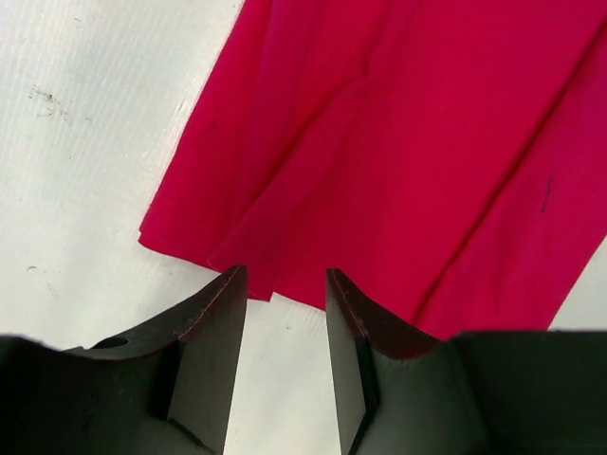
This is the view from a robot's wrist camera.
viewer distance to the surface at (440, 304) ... 23 cm.
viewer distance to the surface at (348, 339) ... 9 cm.
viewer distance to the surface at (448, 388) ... 4 cm.
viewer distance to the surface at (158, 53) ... 19 cm.
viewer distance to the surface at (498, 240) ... 22 cm.
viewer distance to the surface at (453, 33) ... 19 cm.
